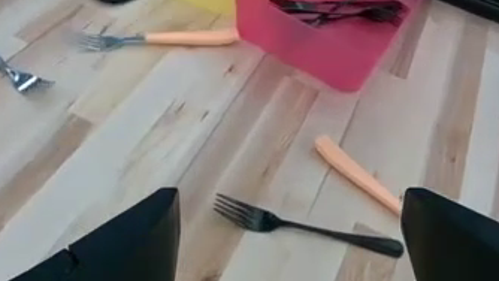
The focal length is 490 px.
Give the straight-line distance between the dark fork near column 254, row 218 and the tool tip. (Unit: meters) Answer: 0.333 m.
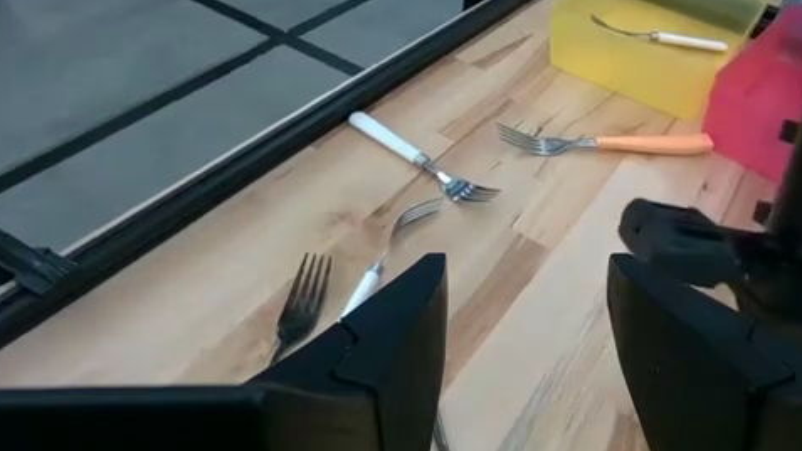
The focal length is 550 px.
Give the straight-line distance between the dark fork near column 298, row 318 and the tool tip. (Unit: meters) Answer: 0.278 m.
